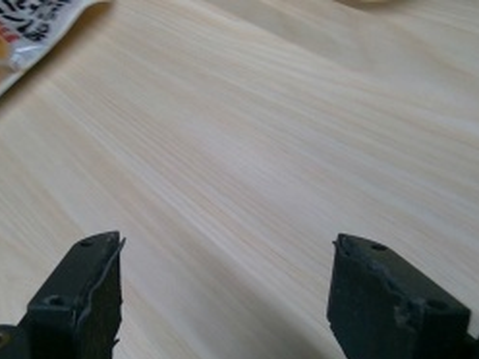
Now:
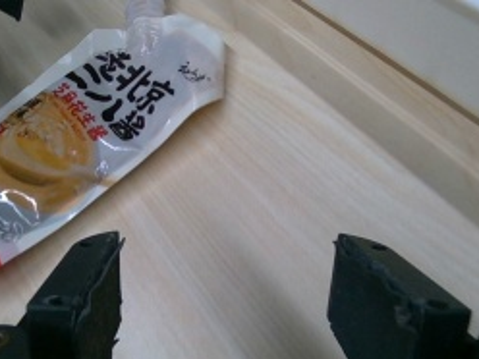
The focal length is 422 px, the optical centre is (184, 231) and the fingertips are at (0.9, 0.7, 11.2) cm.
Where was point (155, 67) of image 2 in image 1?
out of view
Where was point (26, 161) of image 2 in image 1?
out of view
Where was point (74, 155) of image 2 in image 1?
out of view
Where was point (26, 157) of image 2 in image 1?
out of view
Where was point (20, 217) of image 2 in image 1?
out of view
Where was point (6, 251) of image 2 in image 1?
out of view
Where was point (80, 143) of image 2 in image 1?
out of view
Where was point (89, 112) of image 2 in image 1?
[6, 27]
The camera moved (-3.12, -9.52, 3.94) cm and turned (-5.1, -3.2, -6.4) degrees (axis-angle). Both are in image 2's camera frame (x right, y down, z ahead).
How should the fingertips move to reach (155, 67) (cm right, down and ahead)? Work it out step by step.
In image 1: out of view, so can't triangulate
Depth by eye ≈ 20.7 cm
Right of the camera = (x − centre x) × depth / focal length = (155 − 184) × 20.7 / 422 = -1.4 cm
Down from the camera = (y − centre y) × depth / focal length = (67 − 231) × 20.7 / 422 = -8.0 cm
Offset = (right, down, depth) − fingertips = (-1.4, -8.0, 20.7) − (0.9, 0.7, 11.2) = (-2.3, -8.7, 9.5) cm
Between the fingers? no
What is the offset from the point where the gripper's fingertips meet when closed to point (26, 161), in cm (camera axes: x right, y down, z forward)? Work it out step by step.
In image 1: out of view, so can't triangulate
Depth by eye ≈ 18.6 cm
Right of the camera = (x − centre x) × depth / focal length = (26 − 184) × 18.6 / 422 = -7.0 cm
Down from the camera = (y − centre y) × depth / focal length = (161 − 231) × 18.6 / 422 = -3.1 cm
Offset = (right, down, depth) − fingertips = (-7.0, -3.1, 18.6) − (0.9, 0.7, 11.2) = (-7.9, -3.8, 7.4) cm
Between the fingers? no
